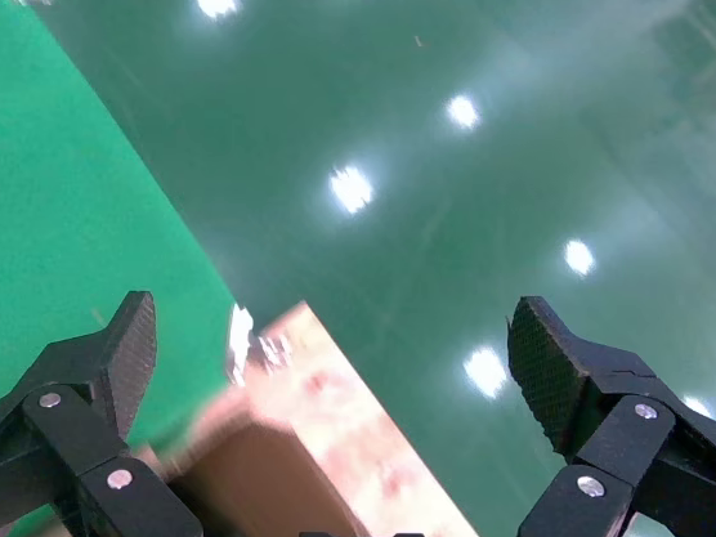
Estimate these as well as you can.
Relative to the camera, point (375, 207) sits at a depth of 26.8 inches.
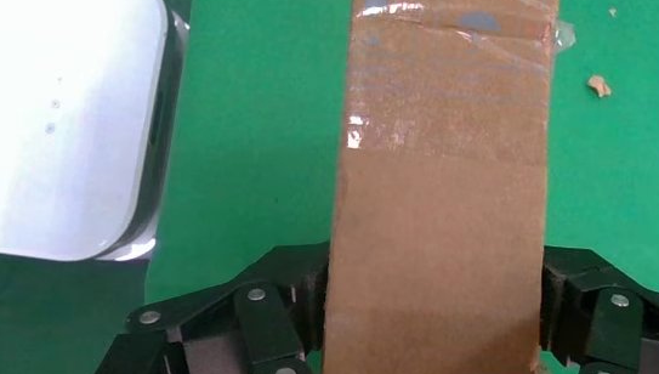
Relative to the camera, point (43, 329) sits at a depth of 46.6 inches.
